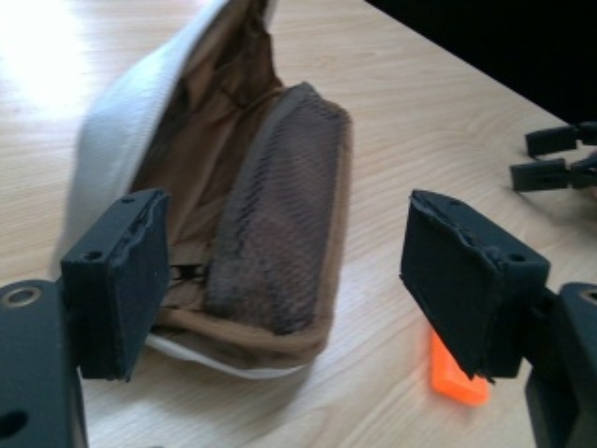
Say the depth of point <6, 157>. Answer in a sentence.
I'd estimate 0.227 m.

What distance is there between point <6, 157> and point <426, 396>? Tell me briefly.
Approximately 0.269 m.

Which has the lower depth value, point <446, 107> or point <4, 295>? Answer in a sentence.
Point <4, 295> is closer to the camera.

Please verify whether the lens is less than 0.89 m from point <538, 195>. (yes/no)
Yes.

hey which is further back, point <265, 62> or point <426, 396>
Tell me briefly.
Point <265, 62>, I'd say.

